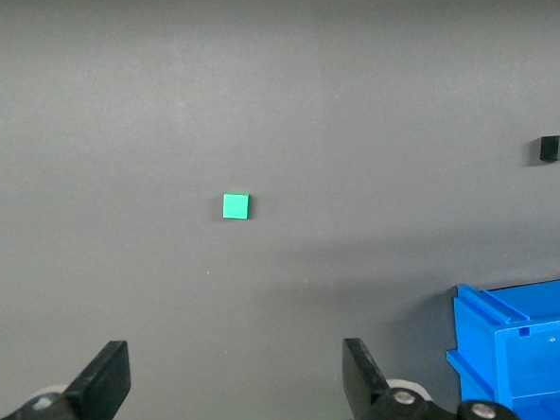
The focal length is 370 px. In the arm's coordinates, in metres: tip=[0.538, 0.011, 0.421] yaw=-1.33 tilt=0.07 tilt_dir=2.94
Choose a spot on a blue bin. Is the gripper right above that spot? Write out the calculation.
Blue bin: at (501, 348)
Spot straight below the gripper: (262, 223)
Offset right in the picture ≈ 0.304 m
Offset up in the picture ≈ -0.144 m
Picture right, in the arm's axes = (cos(yaw), sin(yaw)) = (cos(-1.33), sin(-1.33)) = (0.238, -0.971)
Picture up, in the arm's axes = (-sin(yaw), cos(yaw)) = (0.971, 0.238)
Move = offset right * picture right + offset up * picture up = 0.304 * (0.238, -0.971) + (-0.144) * (0.971, 0.238) = (-0.067, -0.329) m
Target = tip + move = (0.538, 0.011) + (-0.067, -0.329) = (0.471, -0.318) m
Distance to move = sqrt((-0.067)^2 + (-0.329)^2) = 0.336 m
Lined up (within 0.02 m)? 0.336 >= 0.02, so no
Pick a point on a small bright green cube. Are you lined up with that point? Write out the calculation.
Small bright green cube: at (235, 201)
Spot straight below the gripper: (262, 223)
Offset right in the picture ≈ -0.039 m
Offset up in the picture ≈ 0.038 m
Picture right, in the arm's axes = (cos(yaw), sin(yaw)) = (cos(-1.33), sin(-1.33)) = (0.238, -0.971)
Picture up, in the arm's axes = (-sin(yaw), cos(yaw)) = (0.971, 0.238)
Move = offset right * picture right + offset up * picture up = -0.039 * (0.238, -0.971) + 0.038 * (0.971, 0.238) = (0.028, 0.047) m
Target = tip + move = (0.538, 0.011) + (0.028, 0.047) = (0.566, 0.058) m
Distance to move = sqrt(0.028^2 + 0.047^2) = 0.055 m
Lined up (within 0.02 m)? 0.055 >= 0.02, so no
